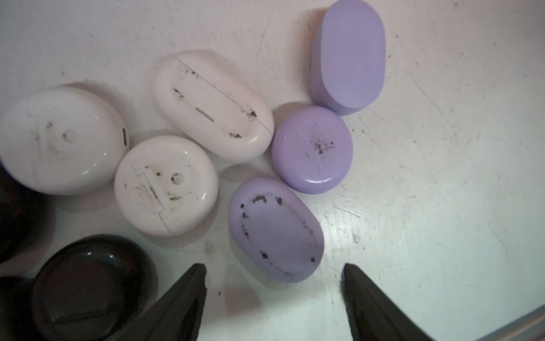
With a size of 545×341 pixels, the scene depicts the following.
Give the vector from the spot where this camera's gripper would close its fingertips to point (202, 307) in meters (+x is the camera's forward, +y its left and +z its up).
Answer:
(0.000, 0.036, -0.015)

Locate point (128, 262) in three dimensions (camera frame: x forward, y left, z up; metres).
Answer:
(0.093, 0.071, -0.043)

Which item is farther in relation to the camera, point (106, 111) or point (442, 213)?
point (442, 213)

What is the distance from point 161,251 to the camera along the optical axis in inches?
4.29

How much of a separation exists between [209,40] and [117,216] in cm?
11.0

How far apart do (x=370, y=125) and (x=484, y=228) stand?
0.122 metres

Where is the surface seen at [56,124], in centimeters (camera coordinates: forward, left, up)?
(8.5, 9.7, 1.8)

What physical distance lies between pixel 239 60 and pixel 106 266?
4.88 inches

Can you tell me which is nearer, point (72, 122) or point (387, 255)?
point (72, 122)

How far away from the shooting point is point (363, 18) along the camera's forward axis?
0.116 m

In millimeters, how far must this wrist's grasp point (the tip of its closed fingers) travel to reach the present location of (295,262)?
12

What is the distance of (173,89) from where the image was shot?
0.095 meters

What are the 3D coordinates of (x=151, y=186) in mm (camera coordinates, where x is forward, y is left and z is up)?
(91, 58, -8)

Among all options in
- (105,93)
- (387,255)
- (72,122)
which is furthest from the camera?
(387,255)

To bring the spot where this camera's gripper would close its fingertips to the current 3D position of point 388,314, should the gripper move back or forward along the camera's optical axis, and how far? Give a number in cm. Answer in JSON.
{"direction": "back", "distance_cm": 3.2}

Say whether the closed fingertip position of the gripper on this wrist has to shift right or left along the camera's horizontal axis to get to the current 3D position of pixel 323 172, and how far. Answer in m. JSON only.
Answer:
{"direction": "right", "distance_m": 0.028}

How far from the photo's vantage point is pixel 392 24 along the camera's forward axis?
13.7 centimetres

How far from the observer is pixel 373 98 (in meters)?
0.113

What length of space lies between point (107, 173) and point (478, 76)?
0.258 meters

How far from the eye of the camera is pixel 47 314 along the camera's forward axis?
0.086m

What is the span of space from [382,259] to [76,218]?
0.187 metres

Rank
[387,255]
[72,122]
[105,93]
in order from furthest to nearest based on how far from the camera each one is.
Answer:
[387,255] → [105,93] → [72,122]

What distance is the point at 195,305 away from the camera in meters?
0.086

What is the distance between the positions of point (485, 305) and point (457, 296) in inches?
1.09

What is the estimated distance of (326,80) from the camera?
0.365ft

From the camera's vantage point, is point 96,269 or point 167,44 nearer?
point 96,269

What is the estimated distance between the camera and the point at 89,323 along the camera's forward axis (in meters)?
0.086
